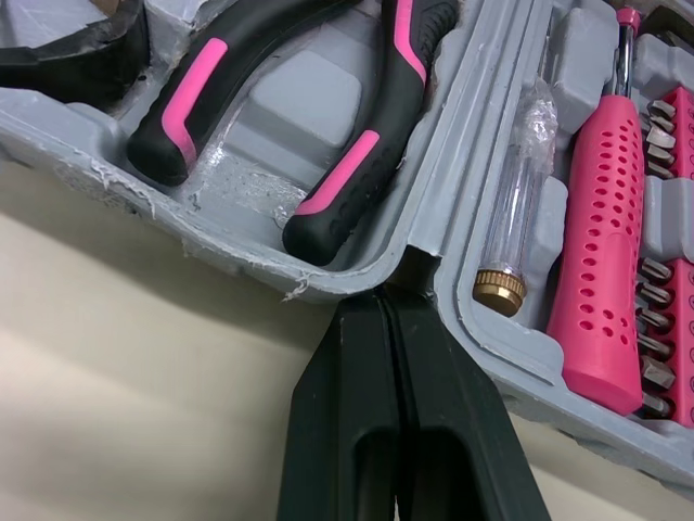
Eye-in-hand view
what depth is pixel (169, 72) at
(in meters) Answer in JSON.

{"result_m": 0.100}

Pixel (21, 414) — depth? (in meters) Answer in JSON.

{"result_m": 0.084}

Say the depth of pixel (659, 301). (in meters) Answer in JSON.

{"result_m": 0.116}

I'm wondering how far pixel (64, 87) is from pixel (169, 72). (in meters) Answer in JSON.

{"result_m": 0.024}

